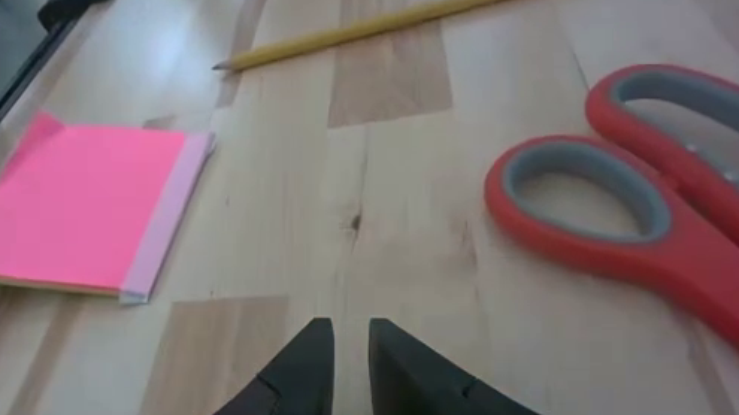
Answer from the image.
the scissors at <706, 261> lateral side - Right.
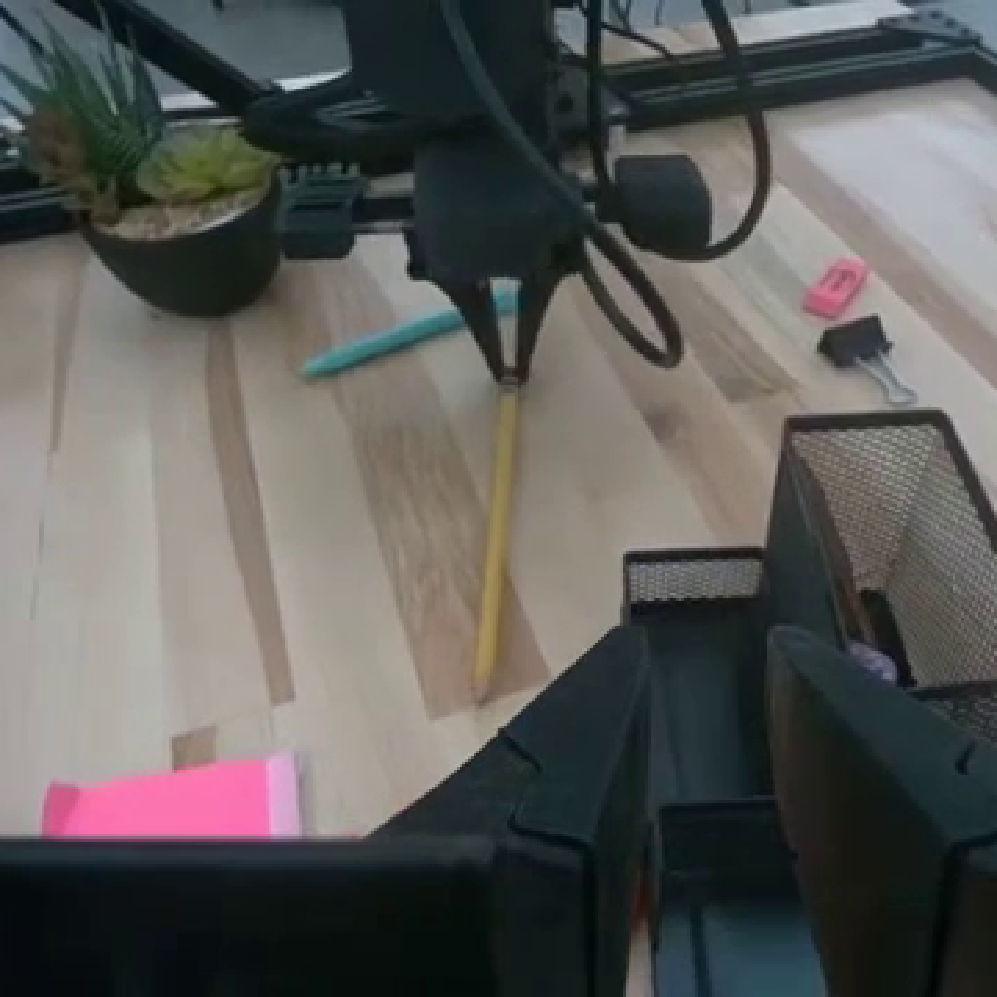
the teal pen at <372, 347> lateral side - Left.
